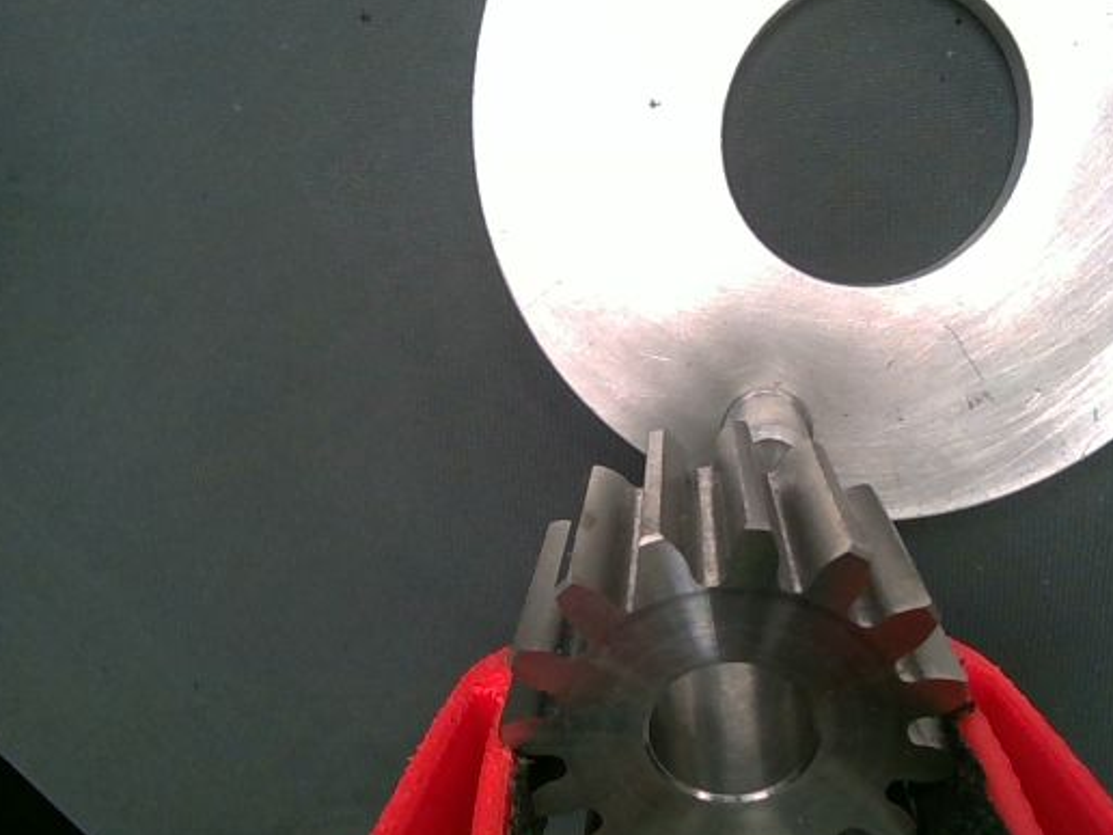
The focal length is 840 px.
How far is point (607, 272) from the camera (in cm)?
14.7
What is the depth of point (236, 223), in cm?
15.7
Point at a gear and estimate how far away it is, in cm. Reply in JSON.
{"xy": [749, 674], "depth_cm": 7.9}
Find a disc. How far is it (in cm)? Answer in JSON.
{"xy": [958, 382], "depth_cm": 14.6}
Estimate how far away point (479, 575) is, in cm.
17.1
